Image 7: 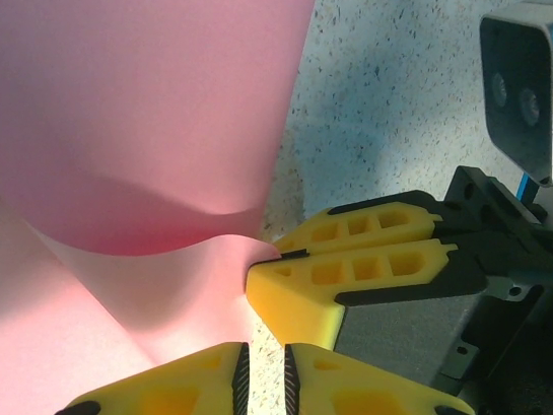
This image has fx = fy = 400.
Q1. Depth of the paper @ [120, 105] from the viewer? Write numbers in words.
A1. Ten centimetres

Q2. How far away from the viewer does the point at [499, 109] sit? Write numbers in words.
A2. Twelve centimetres

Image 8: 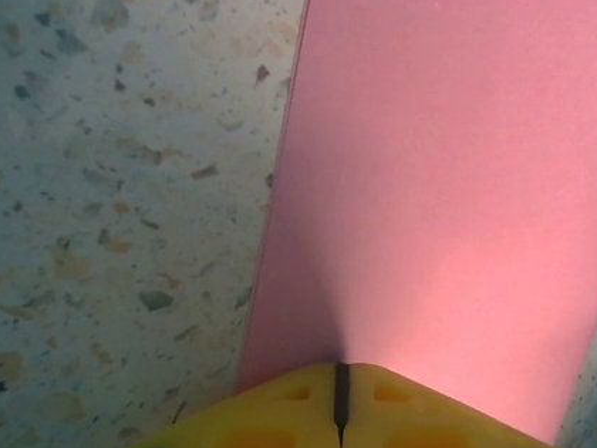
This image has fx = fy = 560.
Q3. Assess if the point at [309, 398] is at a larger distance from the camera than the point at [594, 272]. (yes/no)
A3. No

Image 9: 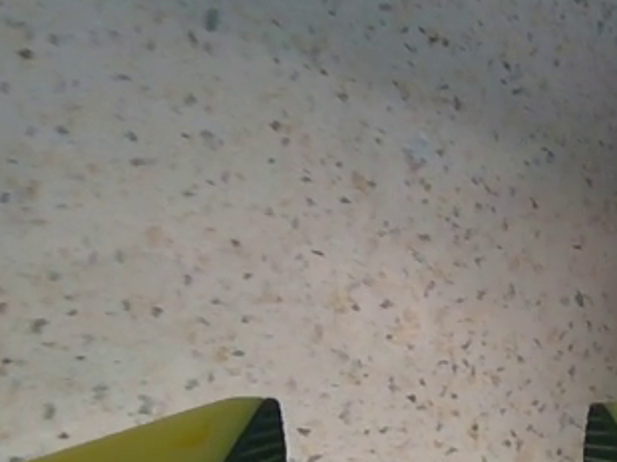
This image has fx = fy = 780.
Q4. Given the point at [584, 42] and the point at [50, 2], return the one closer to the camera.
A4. The point at [50, 2]

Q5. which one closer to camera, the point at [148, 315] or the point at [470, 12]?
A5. The point at [148, 315]

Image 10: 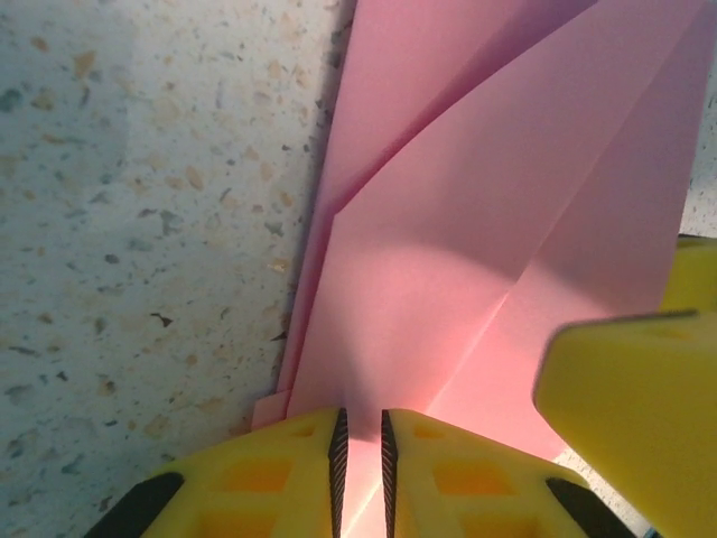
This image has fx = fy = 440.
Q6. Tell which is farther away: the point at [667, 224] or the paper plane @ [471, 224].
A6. The point at [667, 224]

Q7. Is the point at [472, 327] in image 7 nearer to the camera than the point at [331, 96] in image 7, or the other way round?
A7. The point at [472, 327] in image 7

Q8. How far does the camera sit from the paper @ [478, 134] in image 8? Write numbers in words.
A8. Nine centimetres

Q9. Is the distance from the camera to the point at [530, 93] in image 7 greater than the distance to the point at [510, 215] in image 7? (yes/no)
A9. No

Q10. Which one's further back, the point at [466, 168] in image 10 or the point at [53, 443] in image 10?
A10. The point at [466, 168] in image 10

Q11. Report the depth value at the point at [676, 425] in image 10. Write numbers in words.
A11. Five centimetres

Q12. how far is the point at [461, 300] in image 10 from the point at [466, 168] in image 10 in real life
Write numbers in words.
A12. Three centimetres

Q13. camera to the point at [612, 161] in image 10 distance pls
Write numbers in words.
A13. Twelve centimetres

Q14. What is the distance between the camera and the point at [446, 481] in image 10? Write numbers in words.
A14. Seven centimetres

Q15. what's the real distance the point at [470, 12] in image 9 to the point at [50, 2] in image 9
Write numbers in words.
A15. Eleven centimetres

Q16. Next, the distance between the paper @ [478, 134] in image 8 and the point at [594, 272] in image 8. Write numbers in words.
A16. Six centimetres

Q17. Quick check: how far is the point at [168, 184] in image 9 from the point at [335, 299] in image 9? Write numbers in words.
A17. Five centimetres

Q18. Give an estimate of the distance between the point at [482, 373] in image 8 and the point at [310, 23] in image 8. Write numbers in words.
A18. Nine centimetres

